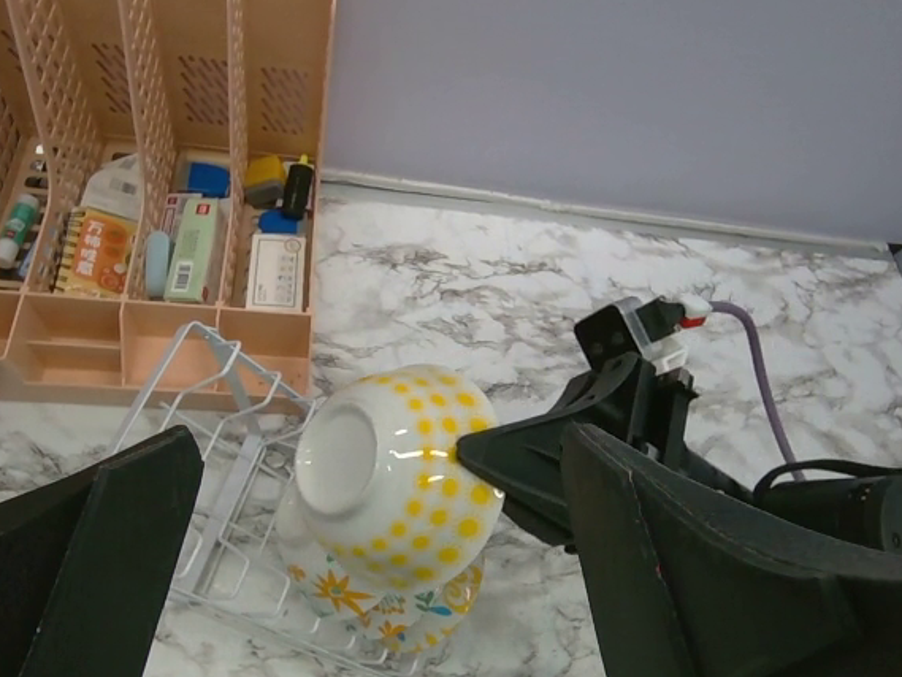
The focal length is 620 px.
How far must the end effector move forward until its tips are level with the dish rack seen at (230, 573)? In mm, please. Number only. 121
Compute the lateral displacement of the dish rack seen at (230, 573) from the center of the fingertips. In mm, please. 146 to the left
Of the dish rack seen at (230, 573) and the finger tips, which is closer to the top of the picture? the finger tips
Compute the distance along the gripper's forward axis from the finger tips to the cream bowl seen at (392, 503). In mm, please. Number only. 46
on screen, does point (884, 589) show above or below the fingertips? below
